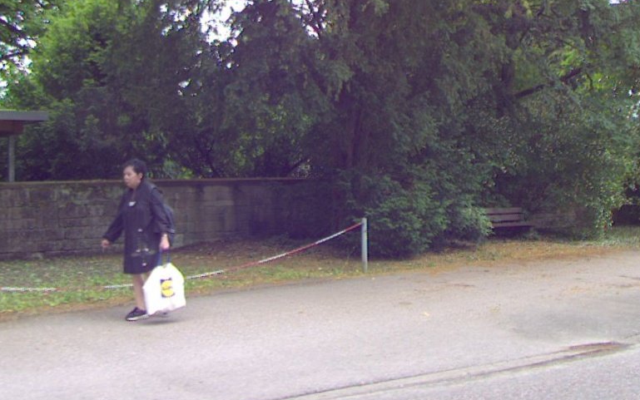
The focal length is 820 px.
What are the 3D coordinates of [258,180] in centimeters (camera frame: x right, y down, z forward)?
(-124, -38, 1630)

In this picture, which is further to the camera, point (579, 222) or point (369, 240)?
point (579, 222)

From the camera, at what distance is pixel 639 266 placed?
41.3 feet

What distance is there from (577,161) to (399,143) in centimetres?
576

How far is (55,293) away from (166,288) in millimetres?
1732

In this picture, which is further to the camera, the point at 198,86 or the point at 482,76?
the point at 482,76

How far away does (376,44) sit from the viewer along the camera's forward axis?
1411 centimetres

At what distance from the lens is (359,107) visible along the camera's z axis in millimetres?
13769

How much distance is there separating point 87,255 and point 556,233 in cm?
980

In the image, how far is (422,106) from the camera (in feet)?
45.2

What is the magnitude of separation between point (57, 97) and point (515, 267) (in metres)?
8.48

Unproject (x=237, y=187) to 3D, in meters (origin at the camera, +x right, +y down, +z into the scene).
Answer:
(-1.63, -0.24, 16.01)

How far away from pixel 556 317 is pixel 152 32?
7.03m

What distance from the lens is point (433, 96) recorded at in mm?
14595

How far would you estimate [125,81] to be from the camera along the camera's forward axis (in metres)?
15.0

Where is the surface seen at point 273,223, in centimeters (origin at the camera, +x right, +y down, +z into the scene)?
(-96, 44, 1655)

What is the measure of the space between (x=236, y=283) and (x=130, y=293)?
7.10 feet

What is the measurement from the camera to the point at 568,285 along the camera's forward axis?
1040cm

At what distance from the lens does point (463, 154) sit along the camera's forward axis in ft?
56.1

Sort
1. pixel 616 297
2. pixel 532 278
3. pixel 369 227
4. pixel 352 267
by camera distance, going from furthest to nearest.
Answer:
pixel 369 227 > pixel 352 267 > pixel 532 278 > pixel 616 297

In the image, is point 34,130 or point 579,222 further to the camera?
point 579,222

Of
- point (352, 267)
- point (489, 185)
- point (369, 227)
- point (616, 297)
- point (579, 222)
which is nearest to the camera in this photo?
point (616, 297)

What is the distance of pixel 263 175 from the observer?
52.8ft
